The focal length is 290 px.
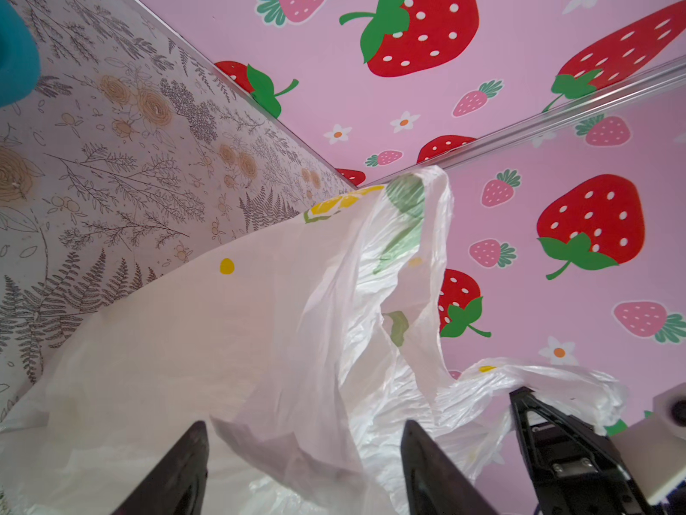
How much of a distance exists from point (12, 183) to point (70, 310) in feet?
0.332

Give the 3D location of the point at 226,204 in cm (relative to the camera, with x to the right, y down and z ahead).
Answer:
(-16.5, -6.9, 38.6)

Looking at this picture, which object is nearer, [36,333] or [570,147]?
[36,333]

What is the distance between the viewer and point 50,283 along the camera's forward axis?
0.200m

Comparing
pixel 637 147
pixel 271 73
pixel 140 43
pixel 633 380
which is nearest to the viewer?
pixel 140 43

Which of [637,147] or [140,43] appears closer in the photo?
[140,43]

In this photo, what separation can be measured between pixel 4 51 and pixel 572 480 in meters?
0.480

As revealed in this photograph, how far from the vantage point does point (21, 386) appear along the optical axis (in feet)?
0.567

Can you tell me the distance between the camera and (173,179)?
31.9 centimetres

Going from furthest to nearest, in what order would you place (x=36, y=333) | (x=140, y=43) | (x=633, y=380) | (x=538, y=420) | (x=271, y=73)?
(x=633, y=380)
(x=271, y=73)
(x=140, y=43)
(x=538, y=420)
(x=36, y=333)

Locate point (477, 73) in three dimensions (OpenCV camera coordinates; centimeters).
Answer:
(24.4, -31.9, 58.9)

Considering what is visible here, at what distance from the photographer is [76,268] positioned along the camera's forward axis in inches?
8.54

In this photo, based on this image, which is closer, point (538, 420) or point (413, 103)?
point (538, 420)

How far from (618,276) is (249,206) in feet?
2.389

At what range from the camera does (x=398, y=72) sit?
54.7 centimetres

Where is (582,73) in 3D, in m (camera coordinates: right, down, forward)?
(0.456, -0.331, 0.641)

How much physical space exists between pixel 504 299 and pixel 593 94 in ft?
1.443

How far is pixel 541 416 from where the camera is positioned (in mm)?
274

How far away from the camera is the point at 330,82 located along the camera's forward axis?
1.749 feet

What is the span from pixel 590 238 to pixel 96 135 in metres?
0.866

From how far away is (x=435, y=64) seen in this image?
549 mm

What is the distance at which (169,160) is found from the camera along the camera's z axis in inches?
12.61

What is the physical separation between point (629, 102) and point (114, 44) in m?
0.924
